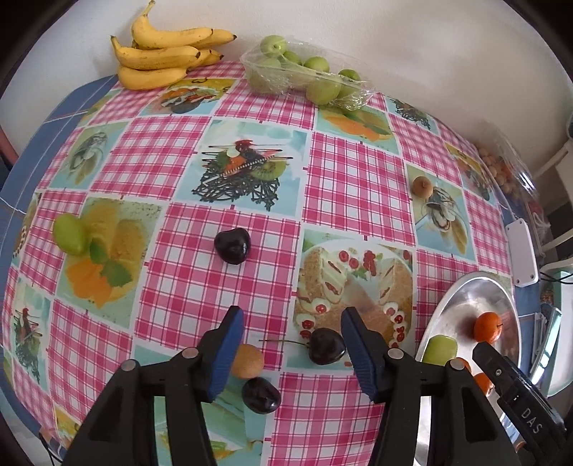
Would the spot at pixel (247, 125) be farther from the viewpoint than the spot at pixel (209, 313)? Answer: Yep
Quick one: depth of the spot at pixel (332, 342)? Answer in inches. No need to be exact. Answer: 6 inches
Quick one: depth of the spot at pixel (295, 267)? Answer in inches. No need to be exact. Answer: 7 inches
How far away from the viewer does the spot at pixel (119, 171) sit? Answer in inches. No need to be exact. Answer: 7 inches
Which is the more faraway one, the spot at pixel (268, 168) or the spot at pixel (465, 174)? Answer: The spot at pixel (465, 174)
